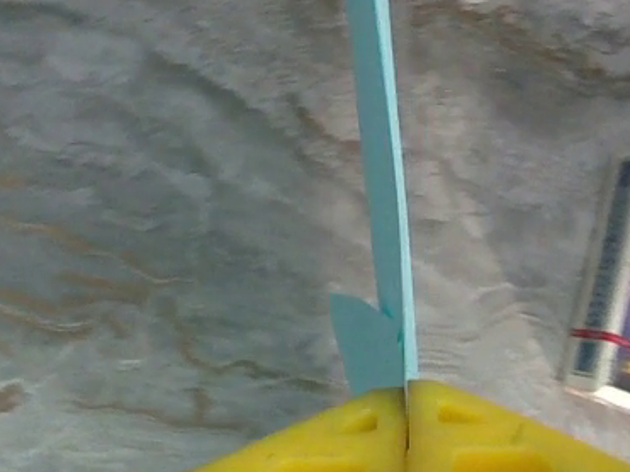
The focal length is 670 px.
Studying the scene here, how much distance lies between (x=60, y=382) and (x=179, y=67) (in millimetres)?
88

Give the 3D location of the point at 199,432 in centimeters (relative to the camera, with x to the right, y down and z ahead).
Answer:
(-3.0, 5.2, 18.7)

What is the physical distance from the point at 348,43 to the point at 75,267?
102mm

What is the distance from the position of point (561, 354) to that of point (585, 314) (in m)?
0.016

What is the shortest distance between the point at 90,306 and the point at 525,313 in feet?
0.443

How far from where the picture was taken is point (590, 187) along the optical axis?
0.234 meters

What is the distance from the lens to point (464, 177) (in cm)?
21.7

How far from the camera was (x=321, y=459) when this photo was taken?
74 millimetres

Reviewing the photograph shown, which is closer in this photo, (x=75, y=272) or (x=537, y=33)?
(x=75, y=272)

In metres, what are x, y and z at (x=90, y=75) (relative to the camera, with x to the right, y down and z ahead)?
(-0.059, -0.043, 0.182)

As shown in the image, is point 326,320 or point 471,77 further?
point 471,77

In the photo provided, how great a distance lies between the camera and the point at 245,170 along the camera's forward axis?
0.637 feet

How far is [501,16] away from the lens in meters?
0.225

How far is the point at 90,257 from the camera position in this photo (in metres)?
0.181

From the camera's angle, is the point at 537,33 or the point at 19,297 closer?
the point at 19,297

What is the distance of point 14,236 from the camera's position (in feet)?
0.575

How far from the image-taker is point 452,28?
21.8 cm

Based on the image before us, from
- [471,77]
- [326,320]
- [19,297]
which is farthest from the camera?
[471,77]

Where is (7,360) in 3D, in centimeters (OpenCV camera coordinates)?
(-7.3, 3.0, 17.4)

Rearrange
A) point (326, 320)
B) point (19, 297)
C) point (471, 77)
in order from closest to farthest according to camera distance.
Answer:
point (19, 297) → point (326, 320) → point (471, 77)

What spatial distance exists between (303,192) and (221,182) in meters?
0.024

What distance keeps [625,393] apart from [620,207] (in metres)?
0.063

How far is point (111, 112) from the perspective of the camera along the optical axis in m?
0.183
